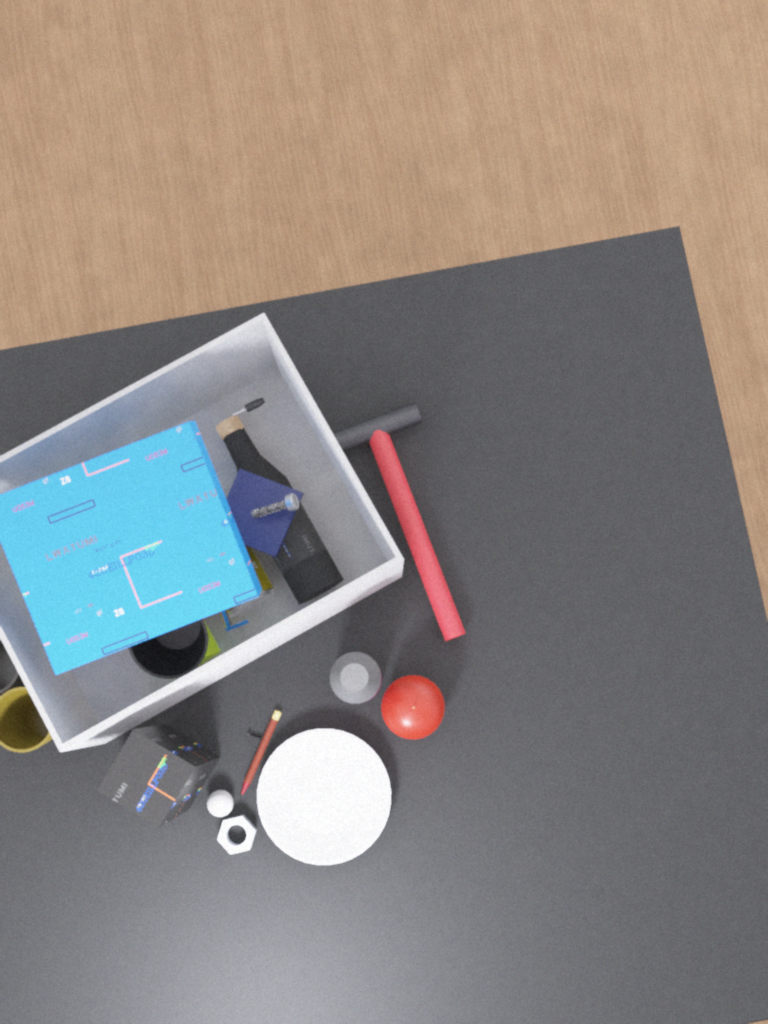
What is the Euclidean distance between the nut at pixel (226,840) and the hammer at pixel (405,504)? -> 44 cm
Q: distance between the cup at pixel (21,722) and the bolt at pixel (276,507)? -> 39 cm
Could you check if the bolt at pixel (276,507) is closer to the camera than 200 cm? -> Yes
